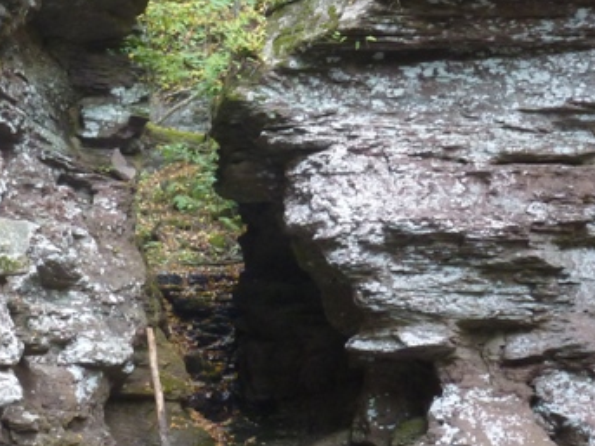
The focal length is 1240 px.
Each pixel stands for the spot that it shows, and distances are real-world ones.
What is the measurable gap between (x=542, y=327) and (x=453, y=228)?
5.80 ft

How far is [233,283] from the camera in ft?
74.2

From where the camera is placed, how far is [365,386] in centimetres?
1800

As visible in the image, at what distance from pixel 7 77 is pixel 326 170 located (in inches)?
174

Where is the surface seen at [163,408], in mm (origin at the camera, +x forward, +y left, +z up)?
(18218, 1955, -2706)

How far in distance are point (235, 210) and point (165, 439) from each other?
21.6 ft

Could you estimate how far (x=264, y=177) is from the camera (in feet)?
59.4

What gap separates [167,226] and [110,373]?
7.88 metres

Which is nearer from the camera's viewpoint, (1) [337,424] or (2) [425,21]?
(2) [425,21]

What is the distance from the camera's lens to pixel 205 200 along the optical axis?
24518 millimetres

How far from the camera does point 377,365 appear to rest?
58.6 feet

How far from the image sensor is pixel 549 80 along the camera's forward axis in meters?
17.0

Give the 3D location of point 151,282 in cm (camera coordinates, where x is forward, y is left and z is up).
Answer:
(2004, 235, -95)

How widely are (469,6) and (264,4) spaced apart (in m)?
3.57

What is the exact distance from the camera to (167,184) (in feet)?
83.3

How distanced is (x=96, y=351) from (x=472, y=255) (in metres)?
5.13

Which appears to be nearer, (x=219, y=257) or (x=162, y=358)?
(x=162, y=358)

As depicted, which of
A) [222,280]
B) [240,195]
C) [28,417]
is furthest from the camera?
[222,280]

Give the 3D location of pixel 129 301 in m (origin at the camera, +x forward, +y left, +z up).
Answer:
(17.38, 2.36, -1.10)

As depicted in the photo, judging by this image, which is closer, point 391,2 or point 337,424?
point 391,2

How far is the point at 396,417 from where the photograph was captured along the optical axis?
57.7 feet

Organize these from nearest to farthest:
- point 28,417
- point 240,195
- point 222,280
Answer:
1. point 28,417
2. point 240,195
3. point 222,280

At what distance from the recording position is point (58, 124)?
57.4 feet
